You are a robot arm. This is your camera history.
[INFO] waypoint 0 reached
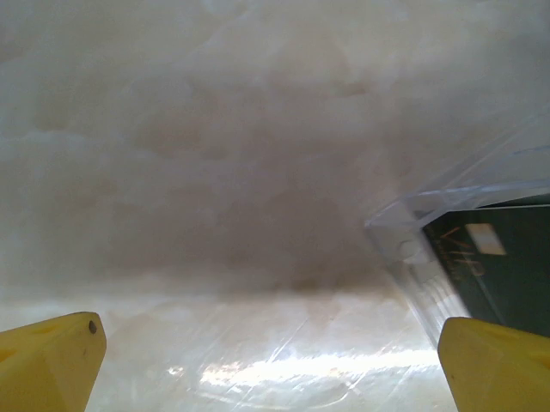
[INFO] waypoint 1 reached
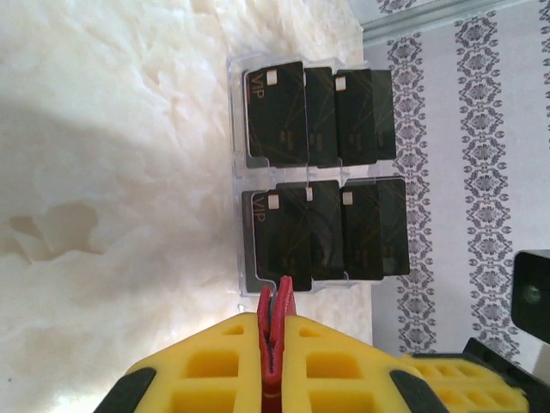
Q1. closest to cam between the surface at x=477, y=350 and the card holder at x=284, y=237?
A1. surface at x=477, y=350

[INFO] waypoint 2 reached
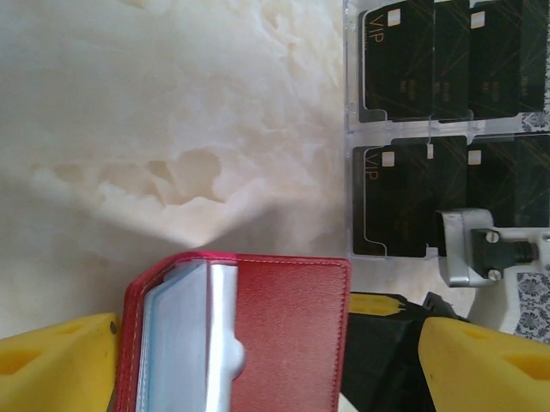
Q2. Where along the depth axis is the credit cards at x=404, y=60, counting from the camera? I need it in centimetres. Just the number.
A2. 24.7

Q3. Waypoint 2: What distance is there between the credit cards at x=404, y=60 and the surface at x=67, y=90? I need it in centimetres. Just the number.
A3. 22.3

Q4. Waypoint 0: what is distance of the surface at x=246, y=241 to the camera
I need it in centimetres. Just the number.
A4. 12.7

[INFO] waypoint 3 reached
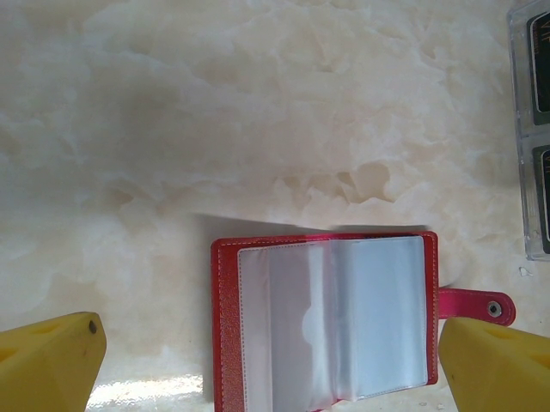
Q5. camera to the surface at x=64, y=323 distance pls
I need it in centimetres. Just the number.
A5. 8.2

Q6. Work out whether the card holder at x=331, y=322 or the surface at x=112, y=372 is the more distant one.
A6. card holder at x=331, y=322

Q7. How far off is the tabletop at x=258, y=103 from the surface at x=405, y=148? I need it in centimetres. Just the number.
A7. 10.7

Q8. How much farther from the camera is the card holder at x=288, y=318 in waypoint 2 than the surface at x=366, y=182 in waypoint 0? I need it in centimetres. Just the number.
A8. 3.2

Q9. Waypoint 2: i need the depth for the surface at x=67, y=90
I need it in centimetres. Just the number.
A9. 12.3

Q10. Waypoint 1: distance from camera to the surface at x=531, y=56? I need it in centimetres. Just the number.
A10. 60.3

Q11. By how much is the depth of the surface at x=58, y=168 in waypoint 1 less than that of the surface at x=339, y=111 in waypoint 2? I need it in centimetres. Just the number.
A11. 9.5

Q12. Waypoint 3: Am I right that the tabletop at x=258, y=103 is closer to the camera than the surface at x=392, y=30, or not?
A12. yes

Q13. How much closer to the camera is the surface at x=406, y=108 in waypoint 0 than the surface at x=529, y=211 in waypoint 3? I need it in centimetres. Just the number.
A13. 14.1

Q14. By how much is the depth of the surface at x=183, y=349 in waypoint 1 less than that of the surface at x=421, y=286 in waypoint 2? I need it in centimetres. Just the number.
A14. 32.3

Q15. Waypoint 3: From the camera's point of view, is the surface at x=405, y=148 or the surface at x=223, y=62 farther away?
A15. surface at x=405, y=148

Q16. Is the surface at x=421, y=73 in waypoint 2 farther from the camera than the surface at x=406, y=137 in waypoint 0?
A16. yes

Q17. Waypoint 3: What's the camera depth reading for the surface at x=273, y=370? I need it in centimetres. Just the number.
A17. 18.6

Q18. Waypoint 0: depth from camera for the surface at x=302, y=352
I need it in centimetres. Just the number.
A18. 13.1

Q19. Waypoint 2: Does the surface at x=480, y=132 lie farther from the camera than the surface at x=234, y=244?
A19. yes

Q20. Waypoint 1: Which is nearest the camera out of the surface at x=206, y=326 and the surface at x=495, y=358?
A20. surface at x=495, y=358

